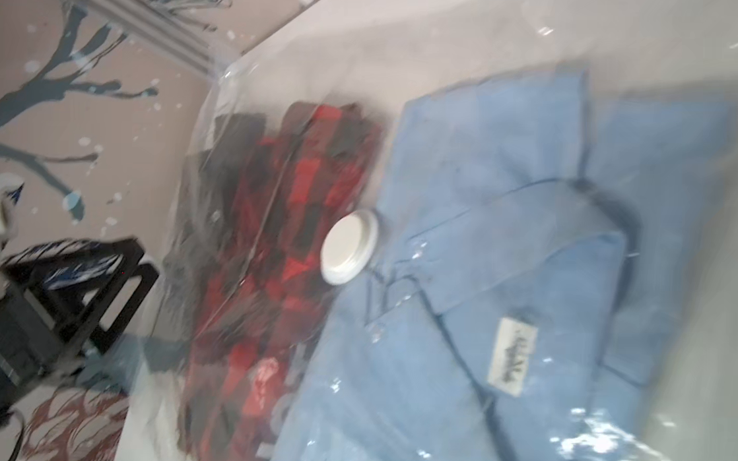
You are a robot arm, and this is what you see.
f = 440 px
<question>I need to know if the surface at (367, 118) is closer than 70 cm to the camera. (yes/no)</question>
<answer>Yes</answer>
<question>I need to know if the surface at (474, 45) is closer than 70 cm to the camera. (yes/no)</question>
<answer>Yes</answer>
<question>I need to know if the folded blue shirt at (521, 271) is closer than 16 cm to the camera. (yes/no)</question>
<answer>No</answer>
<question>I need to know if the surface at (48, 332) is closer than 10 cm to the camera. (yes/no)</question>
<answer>No</answer>
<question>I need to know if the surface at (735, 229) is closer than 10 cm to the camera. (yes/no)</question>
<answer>No</answer>
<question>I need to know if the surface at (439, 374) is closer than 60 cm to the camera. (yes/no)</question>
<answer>Yes</answer>
